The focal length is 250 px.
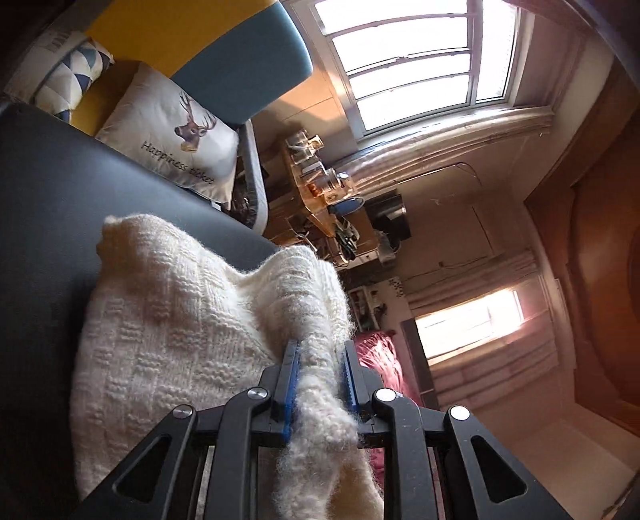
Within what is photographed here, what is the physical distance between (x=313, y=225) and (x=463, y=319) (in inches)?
87.95

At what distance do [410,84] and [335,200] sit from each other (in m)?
0.96

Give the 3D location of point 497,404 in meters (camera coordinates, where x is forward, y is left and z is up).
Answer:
(2.204, -2.258, -1.578)

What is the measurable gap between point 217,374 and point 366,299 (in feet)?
9.07

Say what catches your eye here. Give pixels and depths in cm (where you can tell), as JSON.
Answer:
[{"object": "triangle-patterned cushion", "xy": [68, 79]}, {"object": "sweater", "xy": [180, 319], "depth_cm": 10.9}, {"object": "pink quilt", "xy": [383, 360]}, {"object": "white deer-print pillow", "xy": [177, 135], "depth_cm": 50.1}, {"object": "cluttered wooden shelf", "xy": [320, 180], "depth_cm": 131.4}]

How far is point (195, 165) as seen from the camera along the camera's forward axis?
0.60 m

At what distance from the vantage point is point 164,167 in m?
0.52

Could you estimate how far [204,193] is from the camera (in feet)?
2.27

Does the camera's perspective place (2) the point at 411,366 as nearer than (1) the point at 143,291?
No

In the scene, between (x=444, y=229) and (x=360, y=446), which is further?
(x=444, y=229)

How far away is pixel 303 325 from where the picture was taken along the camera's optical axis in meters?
0.11

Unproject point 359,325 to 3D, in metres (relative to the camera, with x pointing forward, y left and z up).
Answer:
(2.768, -0.460, -0.520)

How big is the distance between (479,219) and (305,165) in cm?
254.0

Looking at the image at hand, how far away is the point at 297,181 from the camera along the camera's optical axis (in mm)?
1131

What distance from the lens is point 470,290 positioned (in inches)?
101.42

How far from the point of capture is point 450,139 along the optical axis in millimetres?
1278

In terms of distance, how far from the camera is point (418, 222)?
2899mm

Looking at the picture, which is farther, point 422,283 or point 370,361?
point 422,283
